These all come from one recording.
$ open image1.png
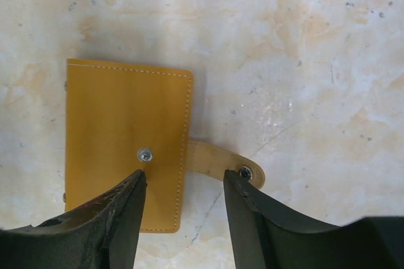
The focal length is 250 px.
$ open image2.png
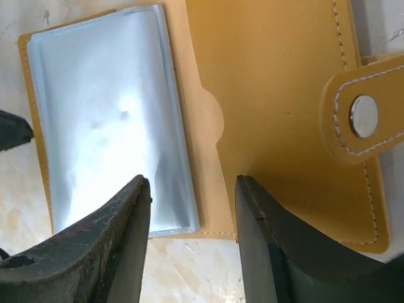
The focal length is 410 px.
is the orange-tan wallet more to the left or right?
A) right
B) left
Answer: A) right
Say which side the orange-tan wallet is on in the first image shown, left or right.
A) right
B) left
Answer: B) left
